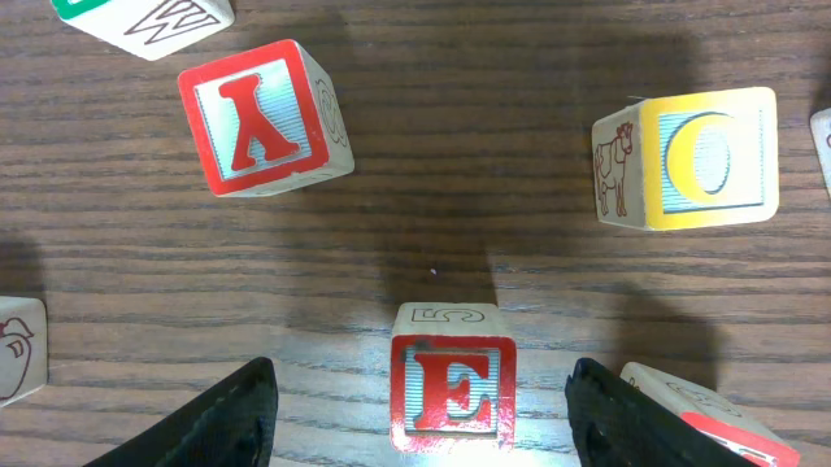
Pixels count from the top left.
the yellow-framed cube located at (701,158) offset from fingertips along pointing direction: 20 mm
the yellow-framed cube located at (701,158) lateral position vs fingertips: Right by 64 mm
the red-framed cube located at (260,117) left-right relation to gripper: Left
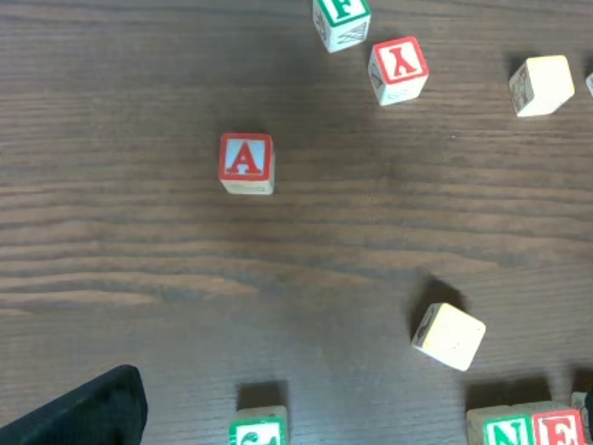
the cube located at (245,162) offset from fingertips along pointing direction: 194 mm
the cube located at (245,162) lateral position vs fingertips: Left by 69 mm
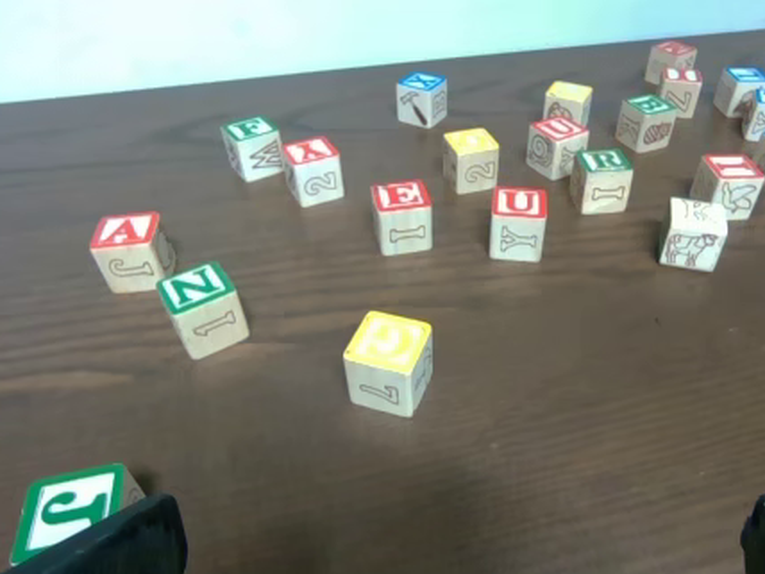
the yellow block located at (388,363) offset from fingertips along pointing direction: 134 mm
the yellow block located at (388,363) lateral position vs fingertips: Left by 28 mm
